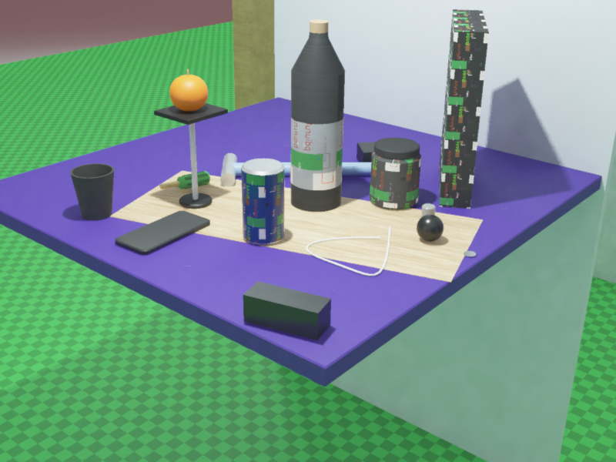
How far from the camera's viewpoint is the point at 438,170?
5.091 feet

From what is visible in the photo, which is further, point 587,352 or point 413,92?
point 587,352

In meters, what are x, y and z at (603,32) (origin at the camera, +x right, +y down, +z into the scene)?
(0.536, -0.360, 1.450)

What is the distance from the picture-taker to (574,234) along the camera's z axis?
5.292 ft

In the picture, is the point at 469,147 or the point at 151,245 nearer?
the point at 151,245

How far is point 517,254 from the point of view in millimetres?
1714

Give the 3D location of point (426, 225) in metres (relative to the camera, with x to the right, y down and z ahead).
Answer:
(0.183, -0.009, 1.235)

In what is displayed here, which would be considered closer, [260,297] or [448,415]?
[260,297]

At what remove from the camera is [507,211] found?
1374 mm

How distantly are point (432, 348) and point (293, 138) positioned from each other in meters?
0.83

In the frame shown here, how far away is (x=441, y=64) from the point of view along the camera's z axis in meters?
1.69

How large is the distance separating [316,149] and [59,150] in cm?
297.5

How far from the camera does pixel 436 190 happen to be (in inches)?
57.36

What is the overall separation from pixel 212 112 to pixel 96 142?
2.98 m

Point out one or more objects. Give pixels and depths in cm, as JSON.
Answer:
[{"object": "can", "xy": [263, 201], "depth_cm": 120.3}, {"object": "cup", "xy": [94, 190], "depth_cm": 128.7}]

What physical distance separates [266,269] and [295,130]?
27.2 cm

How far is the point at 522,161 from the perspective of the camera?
5.269 ft

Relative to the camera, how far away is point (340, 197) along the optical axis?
1384mm
